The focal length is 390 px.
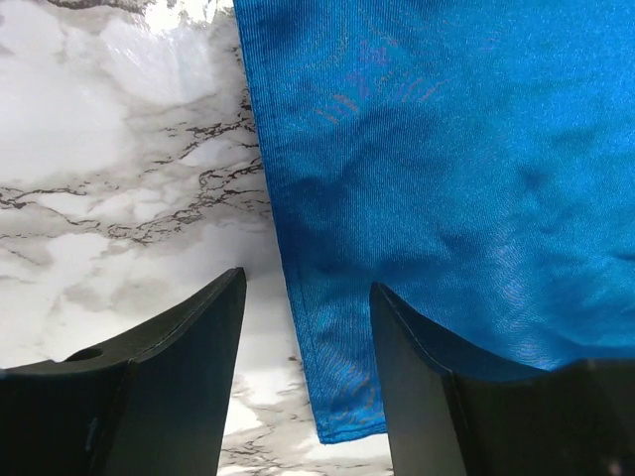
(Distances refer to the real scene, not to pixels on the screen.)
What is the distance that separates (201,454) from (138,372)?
49mm

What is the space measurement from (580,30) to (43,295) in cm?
20.9

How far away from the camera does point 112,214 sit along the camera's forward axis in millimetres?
137

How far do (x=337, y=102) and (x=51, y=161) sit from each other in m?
0.10

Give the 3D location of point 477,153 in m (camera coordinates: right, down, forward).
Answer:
(0.053, -0.030, 0.131)

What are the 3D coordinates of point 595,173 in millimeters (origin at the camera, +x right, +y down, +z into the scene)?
(98, -25, 136)

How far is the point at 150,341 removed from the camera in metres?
0.09

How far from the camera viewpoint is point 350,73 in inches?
4.54

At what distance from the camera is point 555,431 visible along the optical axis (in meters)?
0.04

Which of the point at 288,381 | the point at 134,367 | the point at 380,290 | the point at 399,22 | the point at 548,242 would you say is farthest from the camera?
the point at 288,381

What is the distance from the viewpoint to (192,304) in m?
0.11

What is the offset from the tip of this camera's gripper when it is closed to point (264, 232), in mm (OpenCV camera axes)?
(-14, -22, -5)

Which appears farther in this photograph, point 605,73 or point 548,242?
point 548,242

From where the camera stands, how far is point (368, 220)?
5.62 inches

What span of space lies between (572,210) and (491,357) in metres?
0.10

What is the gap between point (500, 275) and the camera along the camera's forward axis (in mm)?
159

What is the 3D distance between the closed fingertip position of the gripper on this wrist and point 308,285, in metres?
0.008

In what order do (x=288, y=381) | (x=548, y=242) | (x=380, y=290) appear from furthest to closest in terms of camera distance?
(x=288, y=381) → (x=548, y=242) → (x=380, y=290)

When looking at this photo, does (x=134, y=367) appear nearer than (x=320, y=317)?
Yes

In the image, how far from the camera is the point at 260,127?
122 mm

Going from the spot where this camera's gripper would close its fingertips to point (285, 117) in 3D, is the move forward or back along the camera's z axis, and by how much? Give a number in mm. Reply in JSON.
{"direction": "back", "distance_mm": 28}

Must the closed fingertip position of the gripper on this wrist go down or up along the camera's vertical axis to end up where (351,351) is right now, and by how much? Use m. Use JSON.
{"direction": "down", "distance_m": 0.032}

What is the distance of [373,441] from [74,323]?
0.17 meters

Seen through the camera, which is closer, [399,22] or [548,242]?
[399,22]

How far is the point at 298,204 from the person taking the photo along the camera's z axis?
0.14 meters

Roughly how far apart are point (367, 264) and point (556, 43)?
0.09 metres

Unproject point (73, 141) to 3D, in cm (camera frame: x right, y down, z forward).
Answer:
(-7.8, -3.2, 12.2)
